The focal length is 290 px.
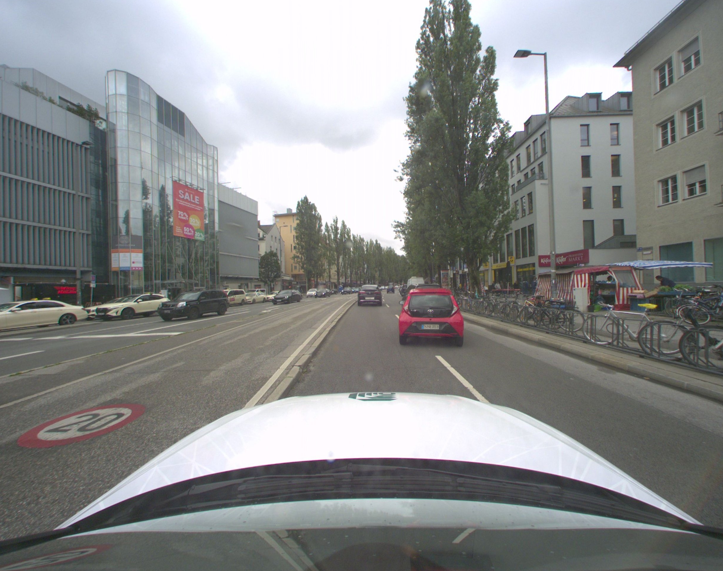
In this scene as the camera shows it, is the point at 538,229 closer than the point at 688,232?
No

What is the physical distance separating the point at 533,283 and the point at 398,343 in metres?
15.0

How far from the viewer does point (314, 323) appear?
37.1 feet

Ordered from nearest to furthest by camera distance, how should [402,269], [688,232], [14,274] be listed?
[688,232] → [14,274] → [402,269]

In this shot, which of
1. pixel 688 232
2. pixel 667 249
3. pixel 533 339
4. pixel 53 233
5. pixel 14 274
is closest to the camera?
pixel 533 339

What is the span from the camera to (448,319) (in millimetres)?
6865

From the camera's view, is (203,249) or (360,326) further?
(203,249)

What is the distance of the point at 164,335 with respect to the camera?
1023cm

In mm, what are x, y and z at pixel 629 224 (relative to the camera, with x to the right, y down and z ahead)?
(28642, -6396, 29820)

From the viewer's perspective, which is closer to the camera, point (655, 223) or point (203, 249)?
point (655, 223)

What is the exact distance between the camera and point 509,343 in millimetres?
7321

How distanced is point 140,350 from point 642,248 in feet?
97.9

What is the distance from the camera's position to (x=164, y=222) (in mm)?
34829

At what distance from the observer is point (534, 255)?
31488 millimetres

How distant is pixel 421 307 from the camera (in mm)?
7082

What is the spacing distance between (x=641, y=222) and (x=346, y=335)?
2511 centimetres

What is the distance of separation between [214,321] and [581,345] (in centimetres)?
1434

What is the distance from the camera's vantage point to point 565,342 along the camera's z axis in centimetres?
673

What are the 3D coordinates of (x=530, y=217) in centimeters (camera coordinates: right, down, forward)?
(1915, -752, 3180)

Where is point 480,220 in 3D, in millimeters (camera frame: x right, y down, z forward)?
(10466, -5600, 24864)

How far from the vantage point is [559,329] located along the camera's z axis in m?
7.88

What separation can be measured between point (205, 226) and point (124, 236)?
413 inches

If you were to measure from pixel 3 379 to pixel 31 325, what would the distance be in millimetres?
13664
